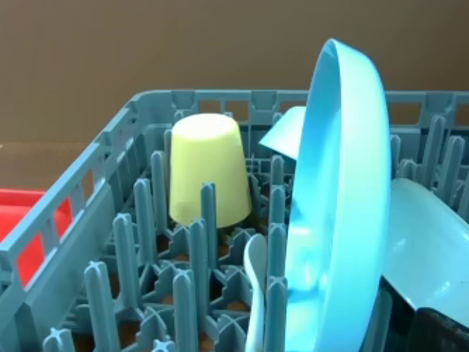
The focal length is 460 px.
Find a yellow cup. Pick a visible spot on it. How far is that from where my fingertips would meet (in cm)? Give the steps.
Where the fingertips would meet: at (188, 328), depth ≈ 9.5 cm
Yellow cup: at (208, 161), depth ≈ 37.0 cm
Ahead = object depth - fingertip depth = 37.0 - 9.5 = 27.5 cm
Right of the fingertips ≈ 1.6 cm
Down from the fingertips ≈ -3.4 cm
Distance = sqrt(ahead^2 + right^2 + down^2) = sqrt(27.5^2 + 1.6^2 + (-3.4)^2) = 27.8 cm
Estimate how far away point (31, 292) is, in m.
0.29
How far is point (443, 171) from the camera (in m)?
0.46
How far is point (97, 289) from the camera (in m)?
0.29
